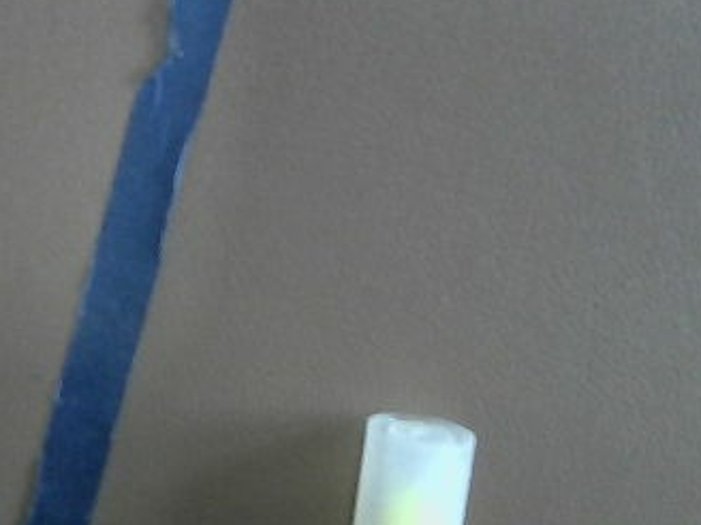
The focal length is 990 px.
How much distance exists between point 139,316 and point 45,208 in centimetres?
2.2

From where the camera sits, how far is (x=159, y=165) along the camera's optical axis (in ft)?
0.481

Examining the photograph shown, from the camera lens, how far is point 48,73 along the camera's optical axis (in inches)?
5.65

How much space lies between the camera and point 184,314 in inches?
5.90

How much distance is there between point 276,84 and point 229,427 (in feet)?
0.175

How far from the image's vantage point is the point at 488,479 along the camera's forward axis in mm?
157

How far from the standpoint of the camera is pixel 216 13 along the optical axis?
0.475ft

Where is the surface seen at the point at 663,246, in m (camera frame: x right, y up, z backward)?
(0.048, 0.003, -0.155)

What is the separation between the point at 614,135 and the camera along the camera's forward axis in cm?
15.2

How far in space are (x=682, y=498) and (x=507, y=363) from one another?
0.115 feet

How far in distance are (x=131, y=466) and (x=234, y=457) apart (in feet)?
0.052

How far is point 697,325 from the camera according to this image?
0.157 meters

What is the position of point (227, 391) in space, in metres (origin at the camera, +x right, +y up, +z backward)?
(-0.019, -0.020, -0.152)

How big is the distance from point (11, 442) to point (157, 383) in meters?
0.024

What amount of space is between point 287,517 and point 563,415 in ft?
0.150

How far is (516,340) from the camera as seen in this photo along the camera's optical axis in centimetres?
15.5

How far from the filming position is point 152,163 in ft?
0.481

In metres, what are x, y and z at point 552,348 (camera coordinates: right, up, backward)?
(0.031, -0.013, -0.156)
